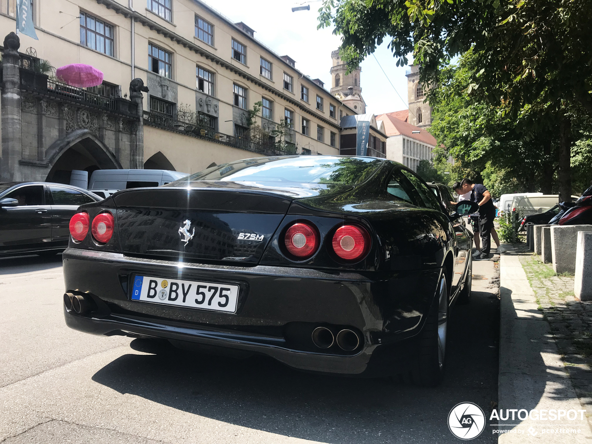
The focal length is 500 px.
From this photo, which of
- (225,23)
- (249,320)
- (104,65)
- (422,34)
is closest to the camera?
(249,320)

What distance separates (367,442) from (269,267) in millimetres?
934

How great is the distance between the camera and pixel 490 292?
21.3 feet

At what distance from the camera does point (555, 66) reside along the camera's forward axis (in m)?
5.11

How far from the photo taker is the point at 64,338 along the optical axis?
3971 mm

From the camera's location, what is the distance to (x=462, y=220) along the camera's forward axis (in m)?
6.19

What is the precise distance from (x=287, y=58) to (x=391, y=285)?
44514mm

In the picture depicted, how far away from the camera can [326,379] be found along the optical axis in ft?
10.1

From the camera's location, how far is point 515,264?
845cm

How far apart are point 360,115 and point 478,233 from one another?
4757 cm

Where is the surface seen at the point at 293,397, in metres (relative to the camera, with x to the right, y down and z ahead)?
(-0.01, 0.99, 2.80)

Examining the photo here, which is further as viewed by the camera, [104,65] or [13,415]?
[104,65]

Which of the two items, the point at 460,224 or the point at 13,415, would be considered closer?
the point at 13,415

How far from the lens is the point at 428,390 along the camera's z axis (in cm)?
300

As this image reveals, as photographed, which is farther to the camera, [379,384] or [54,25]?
[54,25]

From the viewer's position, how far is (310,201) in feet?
8.28

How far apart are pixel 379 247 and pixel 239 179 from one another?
1194 millimetres

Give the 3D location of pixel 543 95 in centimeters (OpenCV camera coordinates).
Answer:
(291, -149, 585)

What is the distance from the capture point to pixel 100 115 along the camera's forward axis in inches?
880

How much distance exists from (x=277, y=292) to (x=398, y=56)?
24.3 ft

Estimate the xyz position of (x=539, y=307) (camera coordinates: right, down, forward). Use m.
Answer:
(2.45, 0.86, 5.01)

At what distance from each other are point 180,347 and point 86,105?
21184 millimetres

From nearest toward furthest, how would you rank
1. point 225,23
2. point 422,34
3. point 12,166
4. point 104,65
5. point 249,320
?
point 249,320 → point 422,34 → point 12,166 → point 104,65 → point 225,23
